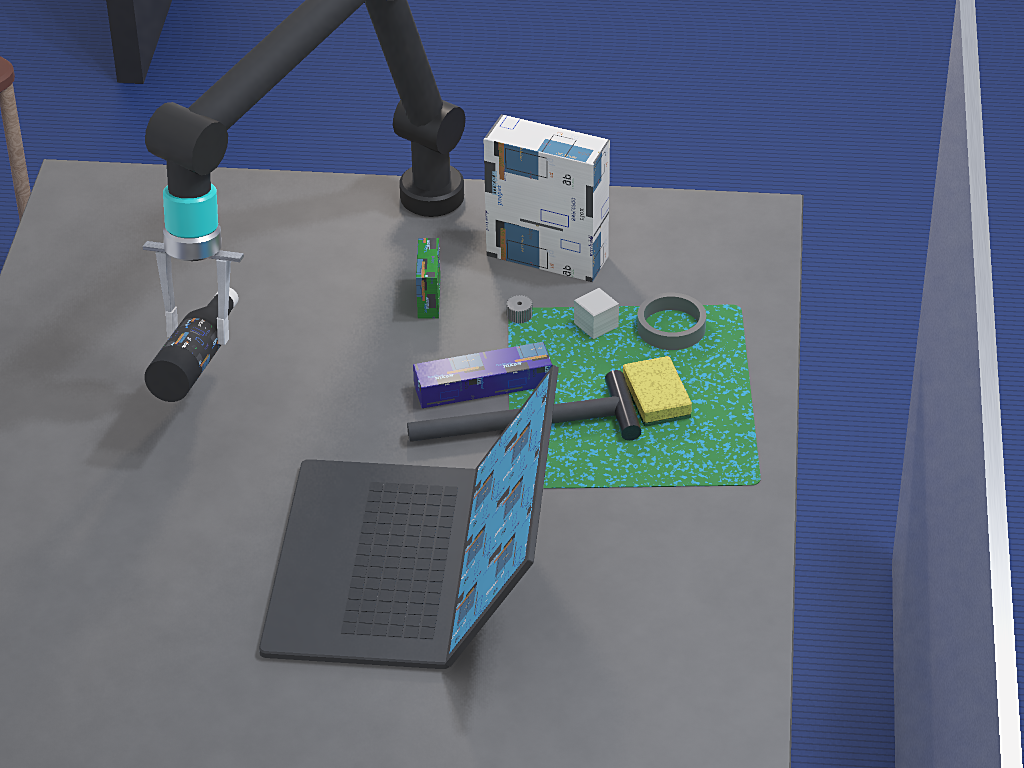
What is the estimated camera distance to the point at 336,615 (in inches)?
126.66

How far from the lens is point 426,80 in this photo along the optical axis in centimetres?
365.9

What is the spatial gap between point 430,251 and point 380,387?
0.220 metres

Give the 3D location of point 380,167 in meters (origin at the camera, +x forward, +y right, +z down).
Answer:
(5.149, -0.253, -0.417)

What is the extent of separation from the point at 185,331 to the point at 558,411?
1.613ft

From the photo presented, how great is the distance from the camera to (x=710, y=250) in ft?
12.316

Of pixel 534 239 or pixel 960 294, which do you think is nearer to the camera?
pixel 960 294

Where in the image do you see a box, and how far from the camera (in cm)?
(547, 197), 363.8 cm

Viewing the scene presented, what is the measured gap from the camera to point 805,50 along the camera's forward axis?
5426mm

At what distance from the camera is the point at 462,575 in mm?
3249

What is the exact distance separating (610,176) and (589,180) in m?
1.536

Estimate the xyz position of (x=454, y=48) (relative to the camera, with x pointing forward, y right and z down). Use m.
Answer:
(5.448, -0.117, -0.684)

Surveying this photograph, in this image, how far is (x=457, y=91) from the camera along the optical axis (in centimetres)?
533.5

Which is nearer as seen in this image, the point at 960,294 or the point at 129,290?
the point at 960,294

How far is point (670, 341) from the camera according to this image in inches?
141.01

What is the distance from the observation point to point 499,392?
3.525 metres

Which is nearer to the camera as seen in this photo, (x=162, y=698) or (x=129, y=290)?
(x=162, y=698)

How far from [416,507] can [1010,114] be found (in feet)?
7.537
